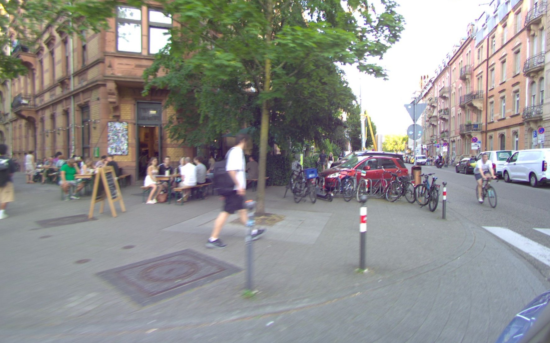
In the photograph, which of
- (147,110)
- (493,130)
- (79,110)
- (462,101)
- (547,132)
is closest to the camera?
(147,110)

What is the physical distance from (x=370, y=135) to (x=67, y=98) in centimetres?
6144

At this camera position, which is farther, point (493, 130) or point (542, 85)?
point (493, 130)

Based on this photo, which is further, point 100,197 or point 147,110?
point 147,110

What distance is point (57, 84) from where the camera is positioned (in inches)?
698

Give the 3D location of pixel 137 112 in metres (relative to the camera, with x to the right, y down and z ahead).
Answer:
(-6.52, -2.69, 14.66)

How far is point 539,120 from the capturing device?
74.2ft

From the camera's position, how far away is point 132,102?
13.6 meters

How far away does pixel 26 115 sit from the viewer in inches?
822

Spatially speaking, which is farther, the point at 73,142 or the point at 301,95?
the point at 73,142

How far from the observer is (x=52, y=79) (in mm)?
19053

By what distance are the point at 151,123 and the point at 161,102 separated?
103 cm

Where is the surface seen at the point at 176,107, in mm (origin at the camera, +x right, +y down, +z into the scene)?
(-3700, -2318, 11598)

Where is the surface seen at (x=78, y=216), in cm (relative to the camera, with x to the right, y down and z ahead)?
(-449, 99, 713)

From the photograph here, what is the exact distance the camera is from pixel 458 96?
44.3 metres

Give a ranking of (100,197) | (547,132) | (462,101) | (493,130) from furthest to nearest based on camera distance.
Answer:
(462,101)
(493,130)
(547,132)
(100,197)

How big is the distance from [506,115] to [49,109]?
37513 millimetres

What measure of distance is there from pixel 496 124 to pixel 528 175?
57.5 ft

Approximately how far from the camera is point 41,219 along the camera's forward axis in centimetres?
701

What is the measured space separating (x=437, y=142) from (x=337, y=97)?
5395cm

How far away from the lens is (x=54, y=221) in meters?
6.67

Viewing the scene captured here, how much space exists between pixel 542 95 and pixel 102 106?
1144 inches

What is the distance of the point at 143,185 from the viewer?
9014mm
